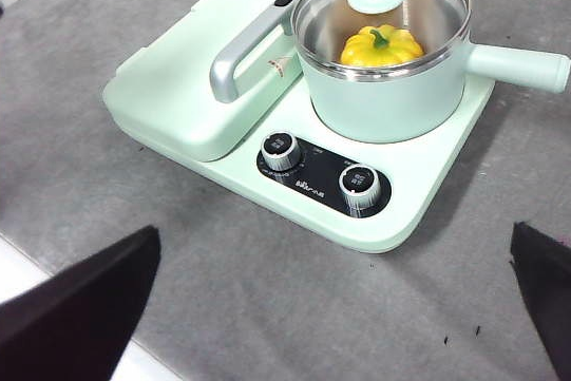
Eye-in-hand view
Looking across the image horizontally, which side of the gripper fingers is the small steamer on?
Answer:
right
OK, so which way does the pumpkin need to be slid to line up with the gripper, left or right in this view?
Answer:
left
Given the location of the lid seen at (381, 5), what camera-frame translation (left/right, up/down, forward/back) would bring the small steamer seen at (384, 100) to it? [centimeters] Use signs: + is left and down and forward.
Answer:
0.2, -8.0, 0.5
do the fingertips overshoot the pumpkin when the gripper goes 43 cm forward? Answer yes or no.
Answer:
Yes
